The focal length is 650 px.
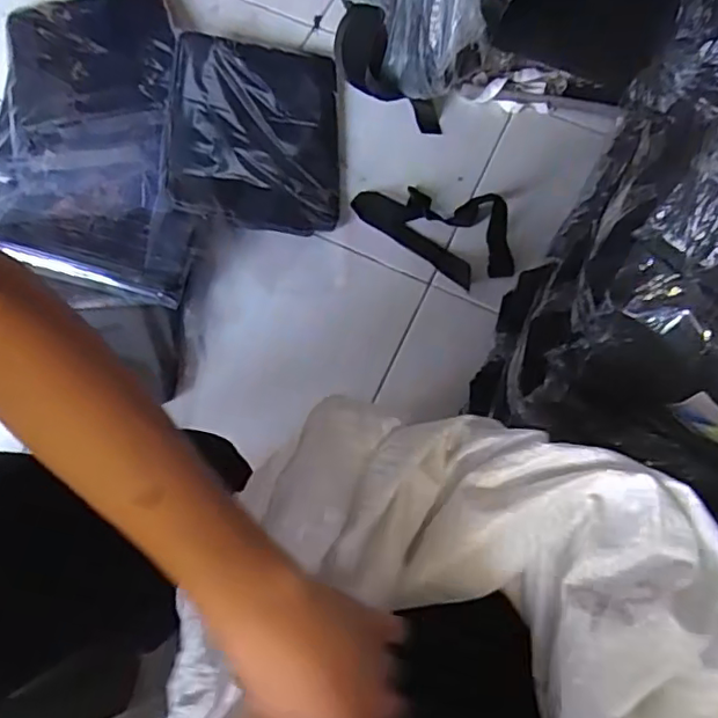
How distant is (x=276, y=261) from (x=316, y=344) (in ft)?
0.469

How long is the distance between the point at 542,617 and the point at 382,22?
0.817m

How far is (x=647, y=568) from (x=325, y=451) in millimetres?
218

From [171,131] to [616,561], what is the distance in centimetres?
86.0

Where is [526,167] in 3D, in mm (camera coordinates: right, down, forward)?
(291, -336, 1118)

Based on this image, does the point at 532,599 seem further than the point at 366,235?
No

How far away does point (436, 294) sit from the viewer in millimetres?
1013

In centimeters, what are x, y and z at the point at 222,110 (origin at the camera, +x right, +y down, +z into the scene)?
(-22.1, -40.4, 101.7)

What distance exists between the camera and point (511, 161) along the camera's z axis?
3.685 ft

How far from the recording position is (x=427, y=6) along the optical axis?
2.825 ft

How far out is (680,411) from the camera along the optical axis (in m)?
0.578

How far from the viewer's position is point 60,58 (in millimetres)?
1035

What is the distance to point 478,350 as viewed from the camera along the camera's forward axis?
3.246 ft

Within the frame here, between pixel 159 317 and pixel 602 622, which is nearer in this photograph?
pixel 602 622

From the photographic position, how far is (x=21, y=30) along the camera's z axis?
107.5 centimetres

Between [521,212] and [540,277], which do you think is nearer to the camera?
[540,277]

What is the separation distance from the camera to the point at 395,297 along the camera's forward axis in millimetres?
1014

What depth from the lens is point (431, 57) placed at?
903 millimetres

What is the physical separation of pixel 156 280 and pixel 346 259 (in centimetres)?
29.0

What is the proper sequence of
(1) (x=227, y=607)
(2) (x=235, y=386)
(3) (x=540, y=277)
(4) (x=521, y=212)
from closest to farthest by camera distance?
(1) (x=227, y=607)
(3) (x=540, y=277)
(2) (x=235, y=386)
(4) (x=521, y=212)

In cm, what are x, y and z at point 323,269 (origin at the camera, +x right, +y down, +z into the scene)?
(-5.6, -14.3, 101.0)

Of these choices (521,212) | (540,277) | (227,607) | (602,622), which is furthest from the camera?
(521,212)

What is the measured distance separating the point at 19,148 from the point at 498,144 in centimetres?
78.6
